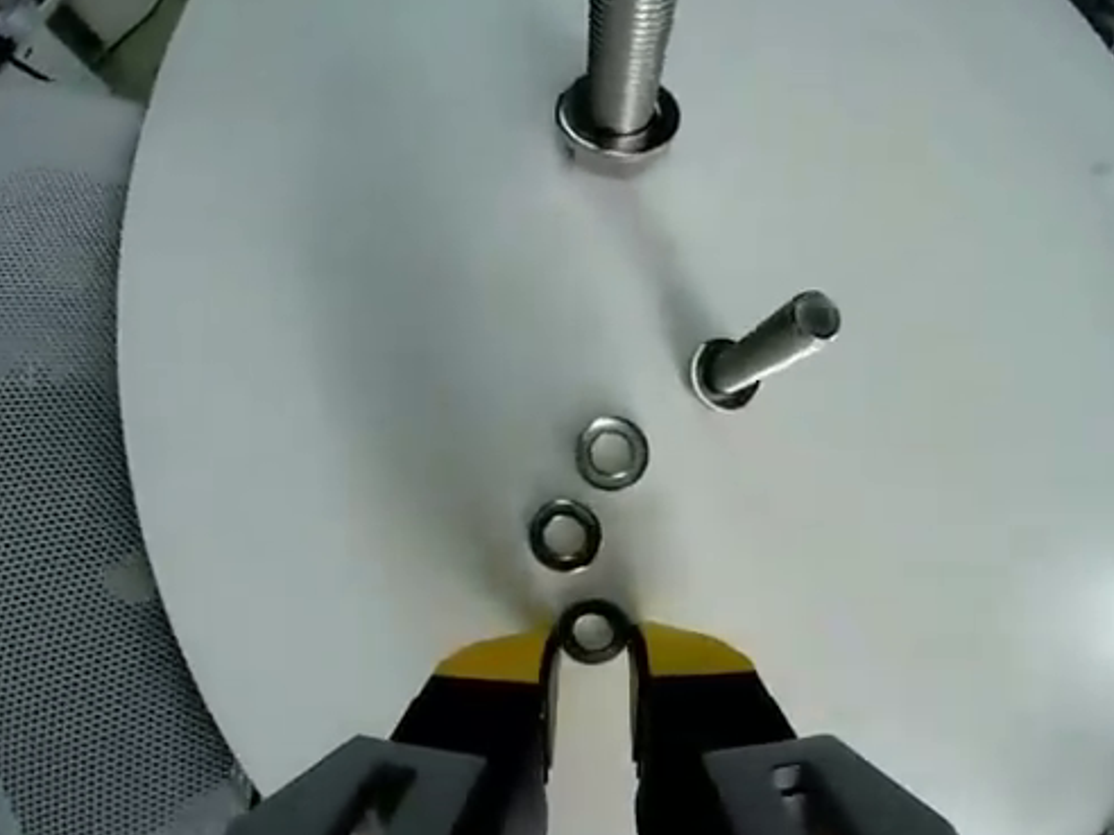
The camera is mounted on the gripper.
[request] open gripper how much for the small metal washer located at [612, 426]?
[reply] 1.9 cm
